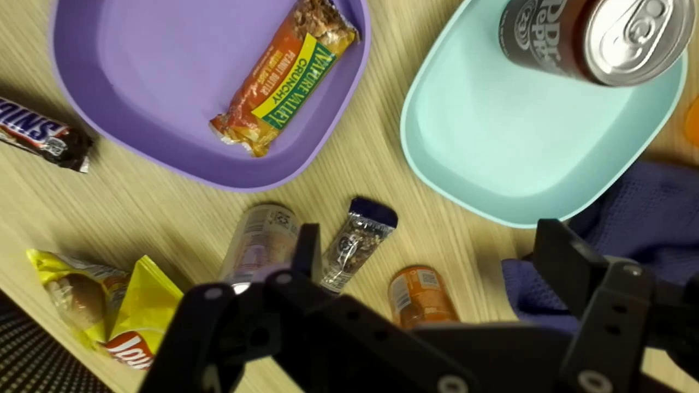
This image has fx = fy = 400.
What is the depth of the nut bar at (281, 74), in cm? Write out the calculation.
Physical span ≈ 3.9 cm
Opposite edges: (260, 58), (308, 95)
Apparent span = √((308 - 260)² + (95 - 58)²) = 61 px
Depth = focal length · physical span / apparent span = 400 · 3.9 / 61 = 25.6 cm
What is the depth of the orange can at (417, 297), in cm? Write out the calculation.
Physical span ≈ 5.1 cm
Opposite edges: (390, 303), (446, 291)
Apparent span = √((446 - 390)² + (303 - 291)²) = 57 px
Depth = focal length · physical span / apparent span = 400 · 5.1 / 57 = 35.8 cm
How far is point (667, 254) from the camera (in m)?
0.363
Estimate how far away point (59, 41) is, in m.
0.251
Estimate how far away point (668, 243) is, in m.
0.370
